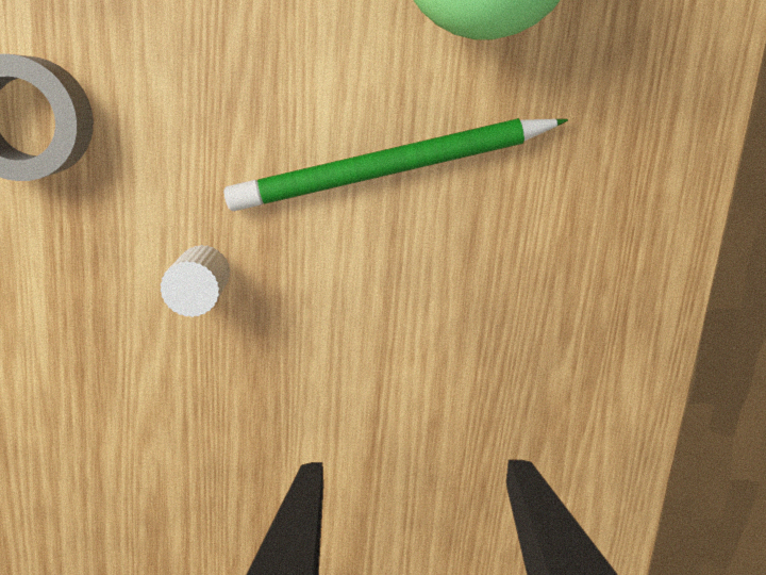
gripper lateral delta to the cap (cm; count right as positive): -7.8
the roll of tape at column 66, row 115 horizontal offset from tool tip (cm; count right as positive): -12.5
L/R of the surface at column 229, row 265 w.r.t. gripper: left
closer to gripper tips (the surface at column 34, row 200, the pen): pen
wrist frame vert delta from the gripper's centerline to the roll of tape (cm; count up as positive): 3.2
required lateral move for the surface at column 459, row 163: right
